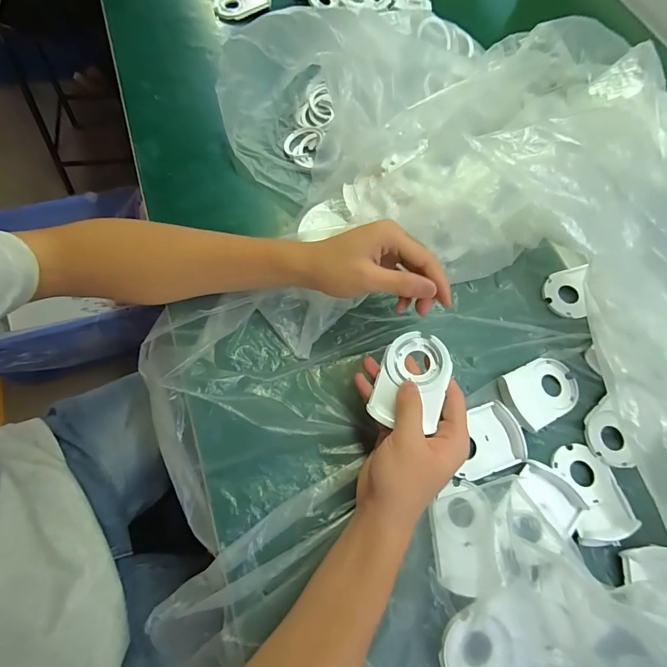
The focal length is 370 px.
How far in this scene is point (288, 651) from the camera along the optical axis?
0.784 ft

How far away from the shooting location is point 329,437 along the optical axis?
0.335m

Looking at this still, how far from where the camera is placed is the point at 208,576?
0.311 m

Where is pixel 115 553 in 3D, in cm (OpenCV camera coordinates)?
(-24.0, 24.2, 41.0)

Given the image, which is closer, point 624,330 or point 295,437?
point 295,437

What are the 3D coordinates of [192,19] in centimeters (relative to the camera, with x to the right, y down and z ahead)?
(-20.7, -45.9, 54.4)

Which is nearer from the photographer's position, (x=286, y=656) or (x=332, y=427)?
(x=286, y=656)

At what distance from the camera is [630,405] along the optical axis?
0.320m

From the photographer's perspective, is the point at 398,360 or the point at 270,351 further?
the point at 270,351

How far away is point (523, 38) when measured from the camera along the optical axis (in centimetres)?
45.6

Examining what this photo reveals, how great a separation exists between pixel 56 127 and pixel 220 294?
76.54 inches

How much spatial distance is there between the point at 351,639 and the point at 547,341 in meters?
0.325

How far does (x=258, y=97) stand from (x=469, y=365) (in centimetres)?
41.0

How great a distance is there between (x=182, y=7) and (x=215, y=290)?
0.509m

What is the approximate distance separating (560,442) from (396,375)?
0.183m

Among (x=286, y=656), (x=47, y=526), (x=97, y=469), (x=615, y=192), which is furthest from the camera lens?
(x=97, y=469)

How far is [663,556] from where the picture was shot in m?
0.311

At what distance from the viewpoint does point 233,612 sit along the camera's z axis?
0.277 meters

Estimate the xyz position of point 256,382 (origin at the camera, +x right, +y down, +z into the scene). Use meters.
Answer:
(-0.071, 0.045, 0.346)

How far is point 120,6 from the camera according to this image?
55.6 centimetres

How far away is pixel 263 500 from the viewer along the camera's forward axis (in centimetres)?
31.4

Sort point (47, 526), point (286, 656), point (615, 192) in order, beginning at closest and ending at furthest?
1. point (286, 656)
2. point (615, 192)
3. point (47, 526)

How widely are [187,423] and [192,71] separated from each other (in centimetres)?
47.8
